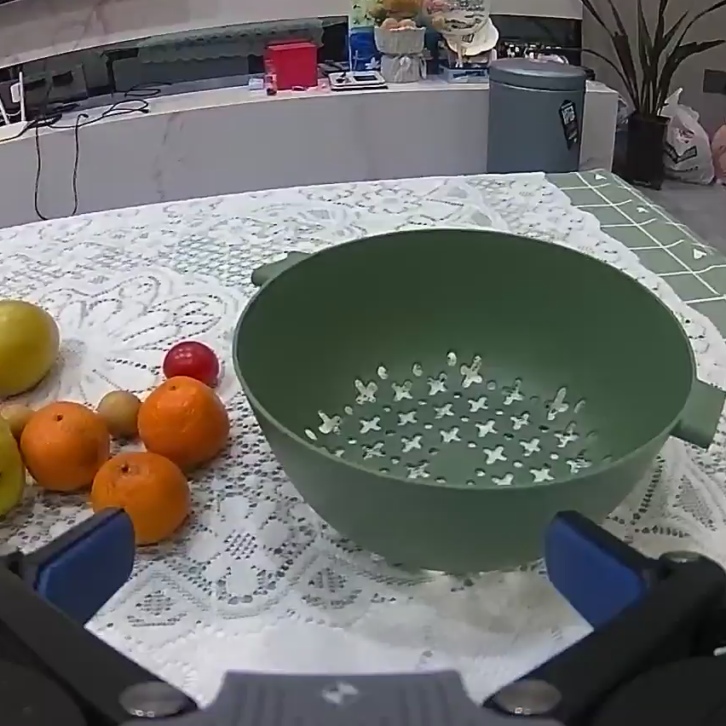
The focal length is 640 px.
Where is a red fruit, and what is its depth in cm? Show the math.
Position in the image: (188, 360)
Edge pixels: (165, 356), (219, 367)
Size in pixels = sqrt((219 - 165)**2 + (367 - 356)**2) = 55 px
Actual size ~ 3.3 cm
Depth = focal length * actual size / size in pixels = 640 * 3.3 / 55 = 38.4 cm
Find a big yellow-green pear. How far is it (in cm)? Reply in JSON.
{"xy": [8, 345], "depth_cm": 34.3}
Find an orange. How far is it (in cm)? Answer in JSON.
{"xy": [141, 483], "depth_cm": 26.3}
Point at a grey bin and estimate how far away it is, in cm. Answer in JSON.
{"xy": [533, 99], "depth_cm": 137.9}
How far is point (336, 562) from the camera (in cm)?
26.5
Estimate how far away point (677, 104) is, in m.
1.713
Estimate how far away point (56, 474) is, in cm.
28.7
